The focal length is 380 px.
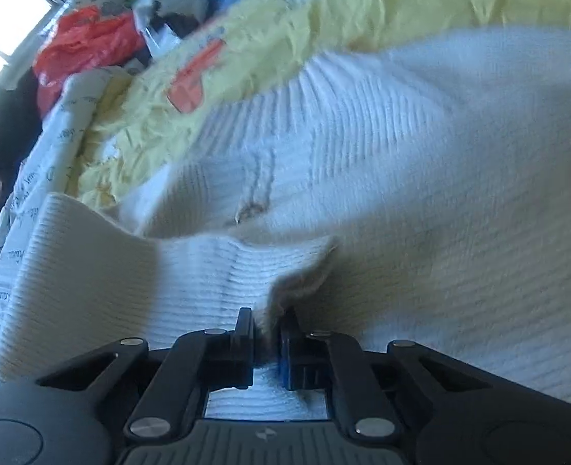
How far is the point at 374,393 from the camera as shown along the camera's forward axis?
0.223 feet

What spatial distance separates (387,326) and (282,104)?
0.594ft

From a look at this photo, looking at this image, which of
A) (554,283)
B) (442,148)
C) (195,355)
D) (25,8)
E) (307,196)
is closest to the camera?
(195,355)

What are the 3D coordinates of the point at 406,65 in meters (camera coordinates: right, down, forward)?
(0.070, -0.095, 0.197)

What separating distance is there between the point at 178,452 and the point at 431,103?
0.183 m

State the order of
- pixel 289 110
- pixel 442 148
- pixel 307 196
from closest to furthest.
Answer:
pixel 442 148, pixel 307 196, pixel 289 110

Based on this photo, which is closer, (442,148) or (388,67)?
(442,148)

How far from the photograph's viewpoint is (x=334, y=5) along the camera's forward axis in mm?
293

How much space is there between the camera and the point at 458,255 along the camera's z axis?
0.422 ft

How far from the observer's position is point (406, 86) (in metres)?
0.189

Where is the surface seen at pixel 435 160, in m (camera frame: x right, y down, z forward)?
(0.065, -0.031, 0.154)

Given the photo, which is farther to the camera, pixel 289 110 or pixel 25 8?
pixel 25 8

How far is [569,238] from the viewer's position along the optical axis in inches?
4.07

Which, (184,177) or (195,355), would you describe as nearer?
(195,355)

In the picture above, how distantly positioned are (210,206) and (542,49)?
0.232 metres

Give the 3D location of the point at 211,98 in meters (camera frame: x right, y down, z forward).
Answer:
(-0.073, -0.134, 0.361)

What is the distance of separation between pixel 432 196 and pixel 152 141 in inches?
13.58

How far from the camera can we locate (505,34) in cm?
16.3

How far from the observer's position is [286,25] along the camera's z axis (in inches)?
13.07

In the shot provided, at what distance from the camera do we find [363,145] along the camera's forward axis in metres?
0.202

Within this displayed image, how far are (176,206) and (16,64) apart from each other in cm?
227.3

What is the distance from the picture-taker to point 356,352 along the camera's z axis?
86 millimetres

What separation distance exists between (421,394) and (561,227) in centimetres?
8.6
